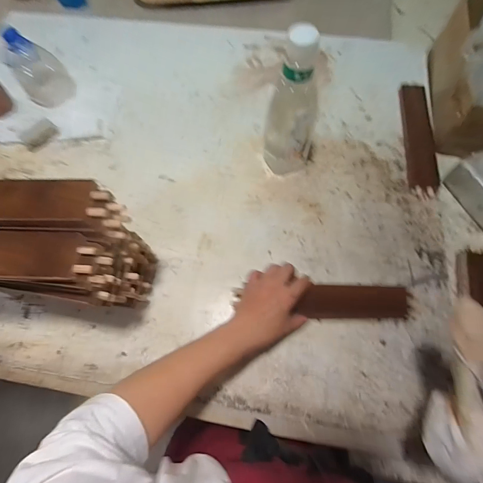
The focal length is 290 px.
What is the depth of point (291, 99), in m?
0.414
